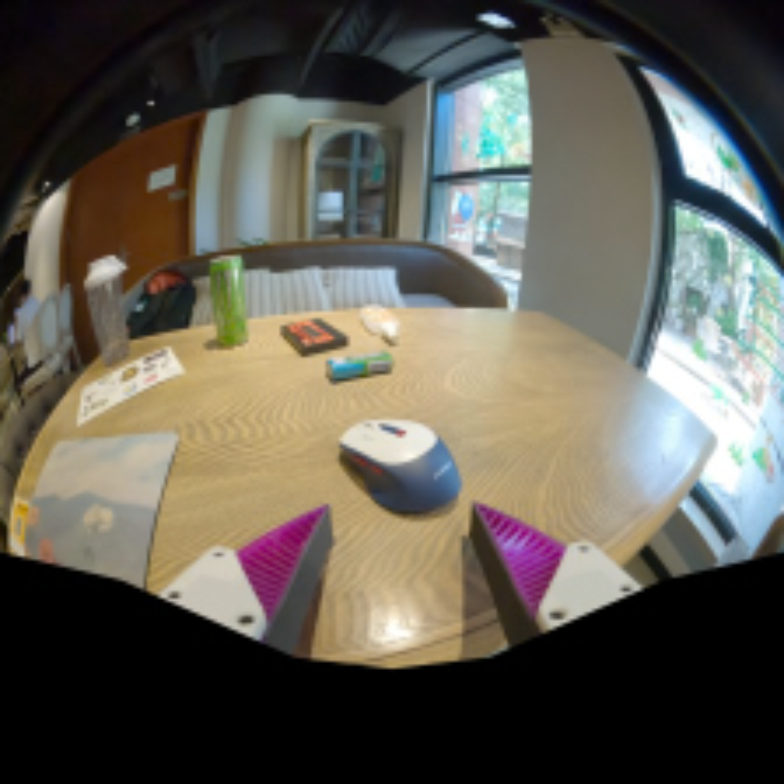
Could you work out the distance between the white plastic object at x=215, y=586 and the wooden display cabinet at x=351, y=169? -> 2.810m
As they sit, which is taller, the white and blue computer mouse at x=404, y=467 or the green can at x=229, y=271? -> The green can
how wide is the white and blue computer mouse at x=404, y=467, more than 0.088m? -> No
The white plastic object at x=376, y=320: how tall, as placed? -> 0.022m
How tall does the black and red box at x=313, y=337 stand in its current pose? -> 0.017m
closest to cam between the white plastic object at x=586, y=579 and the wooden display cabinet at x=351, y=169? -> The white plastic object
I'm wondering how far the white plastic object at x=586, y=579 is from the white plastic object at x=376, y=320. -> 0.514m
